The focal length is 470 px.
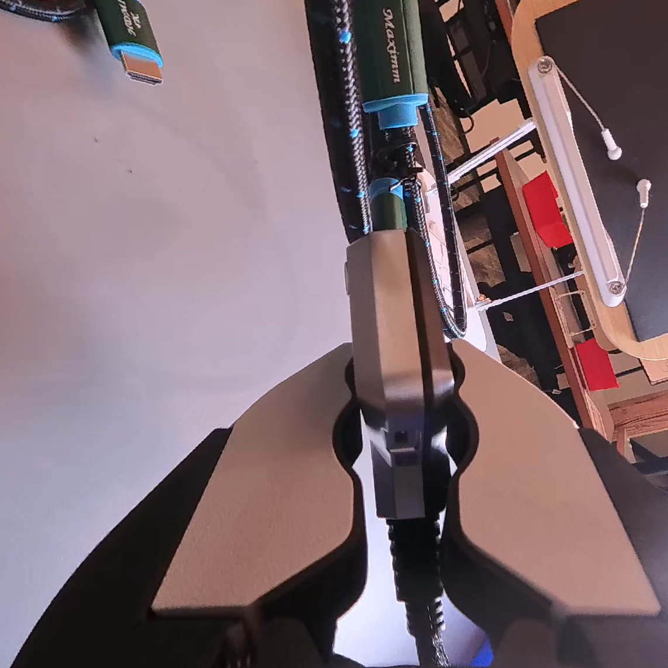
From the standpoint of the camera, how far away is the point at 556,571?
0.196 ft

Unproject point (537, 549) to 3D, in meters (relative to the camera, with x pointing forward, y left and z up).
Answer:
(0.063, -0.031, -0.032)

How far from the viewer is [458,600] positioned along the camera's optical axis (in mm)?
70

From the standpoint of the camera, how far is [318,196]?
0.341 meters

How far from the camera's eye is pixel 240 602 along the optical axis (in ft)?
0.207

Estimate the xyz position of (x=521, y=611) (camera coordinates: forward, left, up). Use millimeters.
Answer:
(59, -27, -39)

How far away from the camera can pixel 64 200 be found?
187 millimetres

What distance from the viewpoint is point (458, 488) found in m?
0.076

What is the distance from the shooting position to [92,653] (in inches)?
2.35

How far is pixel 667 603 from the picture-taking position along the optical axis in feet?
0.174

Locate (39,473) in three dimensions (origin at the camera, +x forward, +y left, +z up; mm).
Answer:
(146, 81, -41)

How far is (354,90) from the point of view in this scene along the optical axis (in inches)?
3.56
